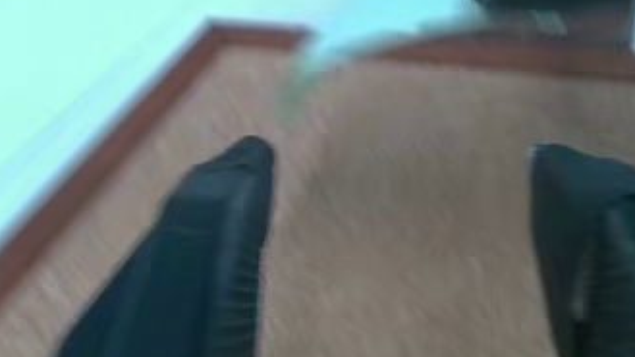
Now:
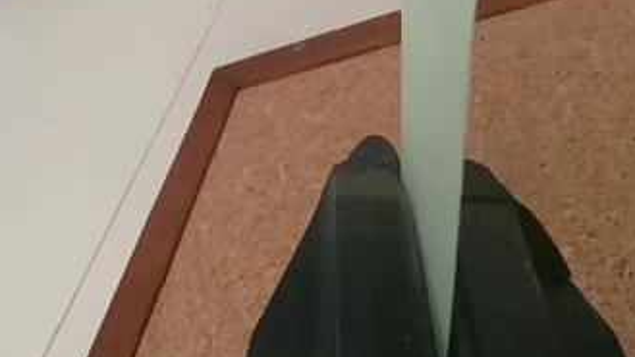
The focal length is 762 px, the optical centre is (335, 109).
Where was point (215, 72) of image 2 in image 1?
[206, 20]
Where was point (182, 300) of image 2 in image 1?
[126, 196]
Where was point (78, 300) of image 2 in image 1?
[15, 169]
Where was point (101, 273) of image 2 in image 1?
[44, 154]
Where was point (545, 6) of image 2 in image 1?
[515, 75]
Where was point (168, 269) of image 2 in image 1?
[119, 168]
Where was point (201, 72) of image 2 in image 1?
[189, 20]
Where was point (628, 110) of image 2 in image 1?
hidden
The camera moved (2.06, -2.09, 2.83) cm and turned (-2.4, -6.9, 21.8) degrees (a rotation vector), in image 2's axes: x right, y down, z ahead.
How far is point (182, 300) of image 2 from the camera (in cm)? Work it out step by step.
In image 1: (126, 196)
Lens distortion: small
With the camera's turn undone = (126, 196) rotated by (2.4, 6.9, -21.8) degrees = (260, 215)
Disparity in y = 215 - 300 = -85 px
Pixels from centre = 215 - 109 = 106 px
Depth = (focal length * move down - pixels from centre * move ahead) / disparity = (762 * (-2.09) - 106 * 2.83) / (-85) = (-1592.58 - 299.98) / (-85) = -1892.56 / (-85) = 22.3 cm
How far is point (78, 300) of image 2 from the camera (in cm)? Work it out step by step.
In image 1: (15, 169)
Lens distortion: small
With the camera's turn undone = (15, 169) rotated by (2.4, 6.9, -21.8) degrees = (154, 229)
Disparity in x = 154 - 78 = 76 px
Pixels from centre = 154 - 335 = -181 px
Depth = (focal length * move right - pixels from centre * move ahead) / disparity = (762 * 2.06 - (-181) * 2.83) / 76 = (1569.72 - (-512.23)) / 76 = 2081.95 / 76 = 27.4 cm
